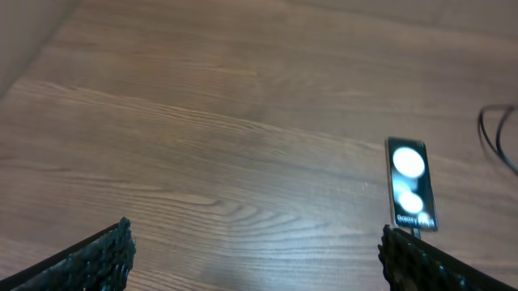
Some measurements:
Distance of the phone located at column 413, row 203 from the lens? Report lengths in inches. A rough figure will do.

17 inches

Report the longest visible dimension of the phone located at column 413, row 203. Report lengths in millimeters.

160 millimeters

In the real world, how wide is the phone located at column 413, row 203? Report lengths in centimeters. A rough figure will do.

7 centimeters

